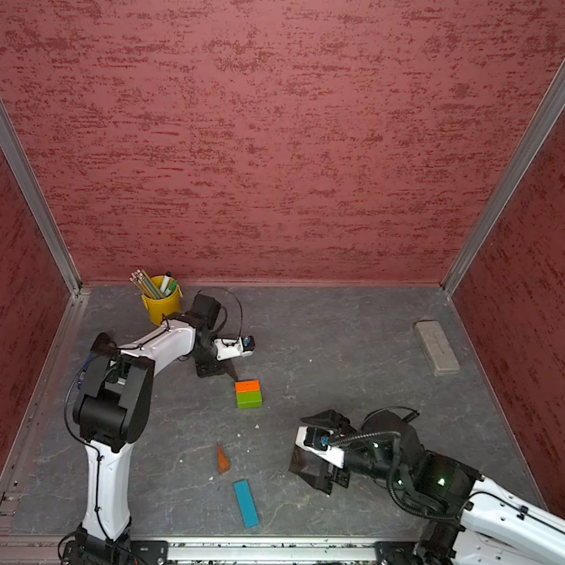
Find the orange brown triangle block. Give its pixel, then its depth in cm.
(224, 464), 85.3 cm
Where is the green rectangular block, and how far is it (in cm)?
(244, 401), 94.3 cm
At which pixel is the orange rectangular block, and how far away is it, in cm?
(245, 385), 97.7 cm
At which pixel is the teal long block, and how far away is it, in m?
(243, 491), 0.834 m
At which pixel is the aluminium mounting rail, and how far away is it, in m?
(189, 563), 0.766 m
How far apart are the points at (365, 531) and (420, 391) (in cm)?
38.3
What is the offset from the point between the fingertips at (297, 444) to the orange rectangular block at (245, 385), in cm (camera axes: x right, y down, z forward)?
-9.7, -7.2, 23.8
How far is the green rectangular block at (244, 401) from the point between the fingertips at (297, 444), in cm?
23.0
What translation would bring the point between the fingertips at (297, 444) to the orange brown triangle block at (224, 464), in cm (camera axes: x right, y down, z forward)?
-14.3, 7.8, 11.4
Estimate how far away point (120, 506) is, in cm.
64.6
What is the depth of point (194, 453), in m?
0.899
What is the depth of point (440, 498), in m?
0.540
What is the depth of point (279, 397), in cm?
99.2
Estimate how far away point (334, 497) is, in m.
0.837
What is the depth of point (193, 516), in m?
0.813
